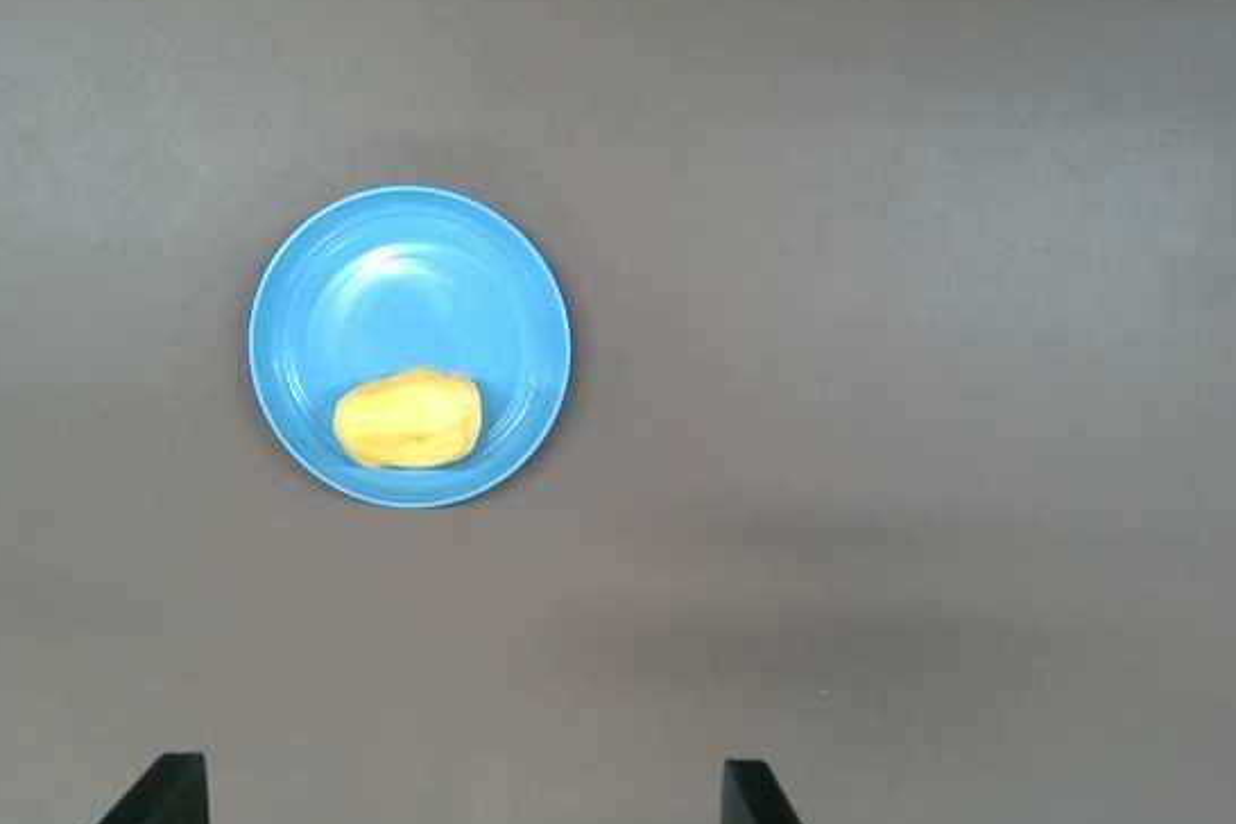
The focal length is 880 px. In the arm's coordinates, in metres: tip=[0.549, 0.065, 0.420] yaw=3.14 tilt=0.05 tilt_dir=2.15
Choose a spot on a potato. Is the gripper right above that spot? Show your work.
Potato: pixel (408, 417)
Spot straight below the gripper: (490, 454)
Gap right in the picture ≈ -0.048 m
Gap up in the picture ≈ 0.028 m
Picture right, in the arm's axes = (cos(yaw), sin(yaw)) = (cos(3.14), sin(3.14)) = (-1.000, 0.002)
Picture up, in the arm's axes = (-sin(yaw), cos(yaw)) = (-0.002, -1.000)
Move = gap right × picture right + gap up × picture up = -0.048 × (-1.000, 0.002) + 0.028 × (-0.002, -1.000) = (0.048, -0.028) m
New position = tip + move = (0.549, 0.065) + (0.048, -0.028) = (0.597, 0.037) m
Distance to move = √(0.048² + (-0.028)²) = 0.056 m
Lined up (within 0.02 m)? 0.056 ≥ 0.02, so no
